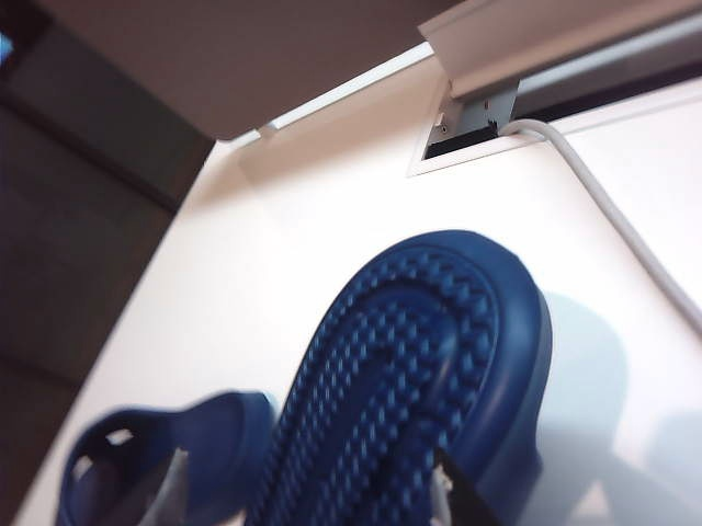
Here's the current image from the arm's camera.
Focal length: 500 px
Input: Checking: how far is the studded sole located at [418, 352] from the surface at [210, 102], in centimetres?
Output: 58.7 cm
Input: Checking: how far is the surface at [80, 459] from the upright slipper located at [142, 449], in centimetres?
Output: 5.1 cm
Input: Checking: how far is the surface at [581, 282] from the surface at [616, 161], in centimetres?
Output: 7.6 cm
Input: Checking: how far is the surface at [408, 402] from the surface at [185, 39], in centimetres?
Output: 53.6 cm
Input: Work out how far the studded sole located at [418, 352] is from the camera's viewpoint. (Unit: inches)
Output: 6.3 in
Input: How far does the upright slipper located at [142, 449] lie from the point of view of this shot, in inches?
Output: 16.8 in
